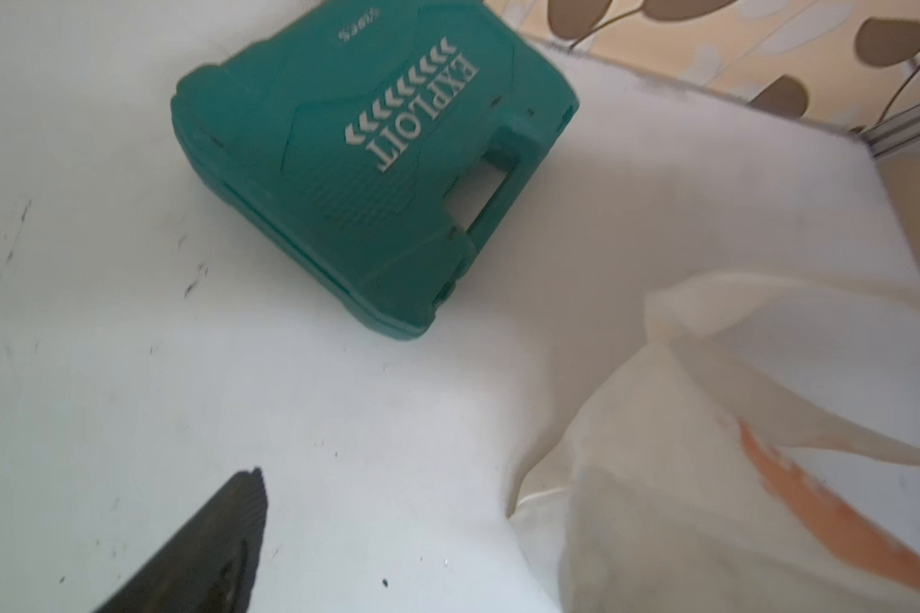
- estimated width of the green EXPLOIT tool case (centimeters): 18.3
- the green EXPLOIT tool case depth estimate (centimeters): 24.7
